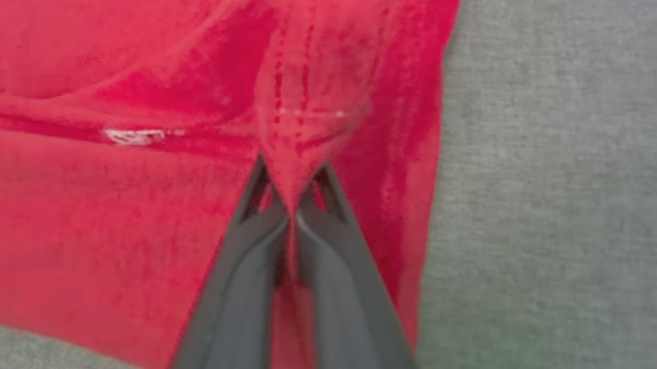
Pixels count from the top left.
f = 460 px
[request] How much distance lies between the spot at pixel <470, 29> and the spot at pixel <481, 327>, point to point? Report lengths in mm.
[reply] 90
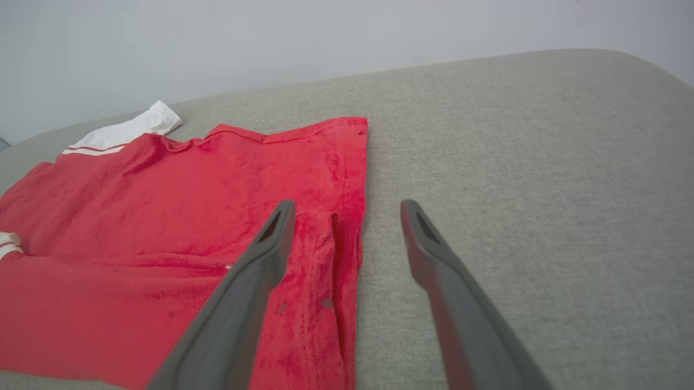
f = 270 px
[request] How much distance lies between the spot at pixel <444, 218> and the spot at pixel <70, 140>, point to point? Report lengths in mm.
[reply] 563
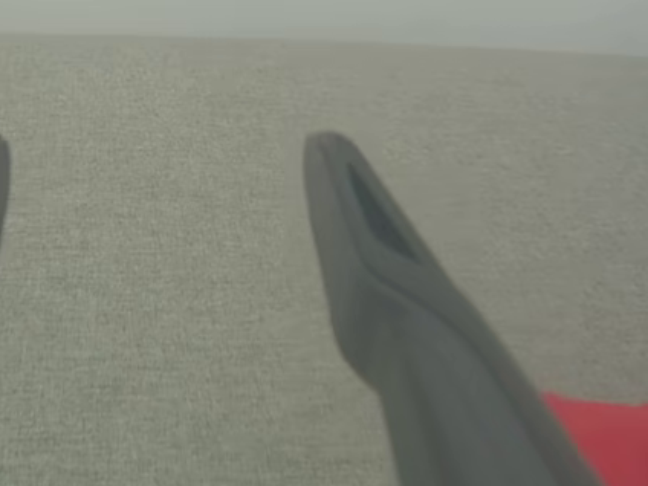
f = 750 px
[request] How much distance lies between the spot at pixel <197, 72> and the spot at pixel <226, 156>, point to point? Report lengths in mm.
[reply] 91
